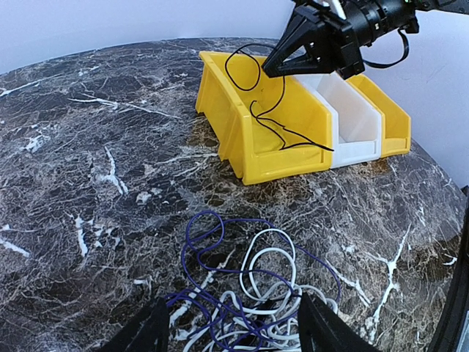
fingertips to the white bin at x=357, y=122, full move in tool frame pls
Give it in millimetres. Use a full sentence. That's 197 millimeters to the right, 22 millimeters up and 295 millimeters forward.
